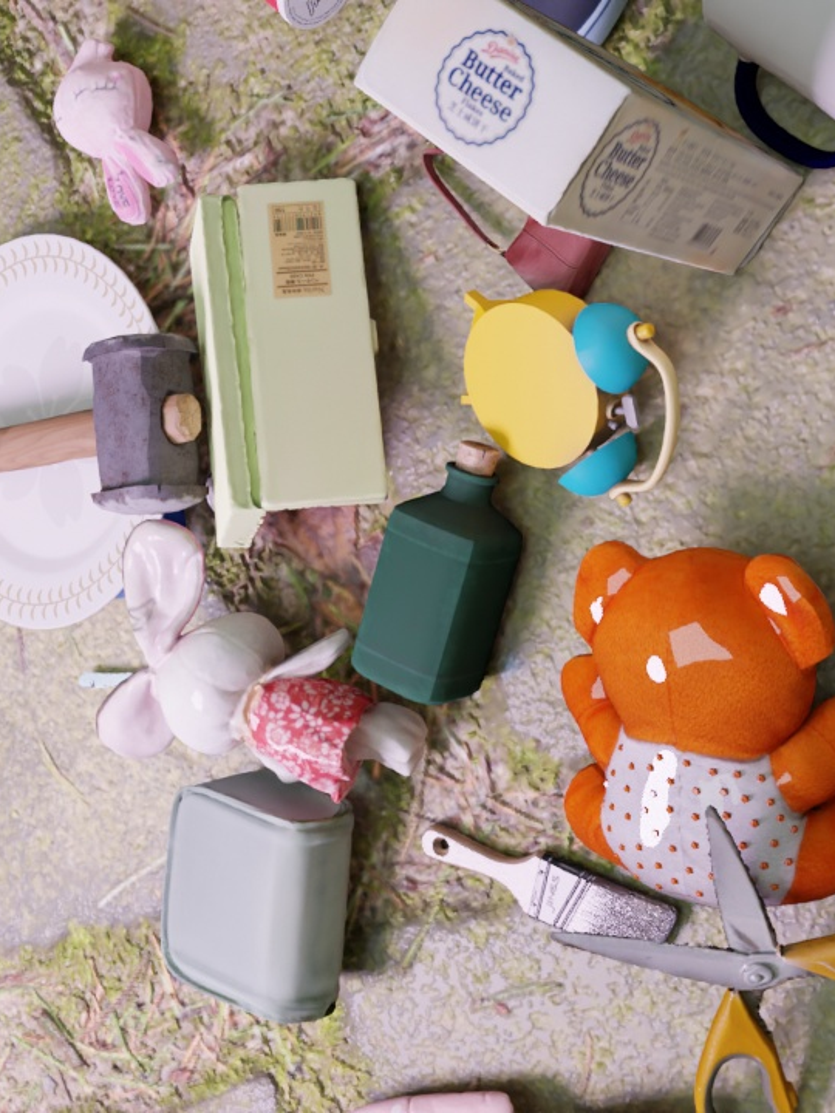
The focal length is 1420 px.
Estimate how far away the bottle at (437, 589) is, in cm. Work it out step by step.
Edges: (481, 443), (409, 701)
Physical size ≈ 13.9 cm
Size in the image = √((481 - 409)² + (701 - 443)²) = 268 px
Depth = focal length · physical size / size in the image = 1420 · 13.9 / 268 = 73.6 cm
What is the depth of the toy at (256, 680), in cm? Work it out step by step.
Edges: (114, 686), (426, 751)
Physical size ≈ 17.5 cm
Size in the image = √((426 - 114)² + (751 - 686)²) = 319 px
Depth = focal length · physical size / size in the image = 1420 · 17.5 / 319 = 77.9 cm
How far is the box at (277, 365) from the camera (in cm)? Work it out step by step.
Edges: (272, 184), (302, 509)
Physical size ≈ 17.6 cm
Size in the image = √((302 - 272)² + (509 - 184)²) = 326 px
Depth = focal length · physical size / size in the image = 1420 · 17.6 / 326 = 76.7 cm
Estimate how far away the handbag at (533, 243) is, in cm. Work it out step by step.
Edges: (421, 163), (603, 266)
Physical size ≈ 10.6 cm
Size in the image = √((603 - 421)² + (266 - 163)²) = 209 px
Depth = focal length · physical size / size in the image = 1420 · 10.6 / 209 = 72.0 cm
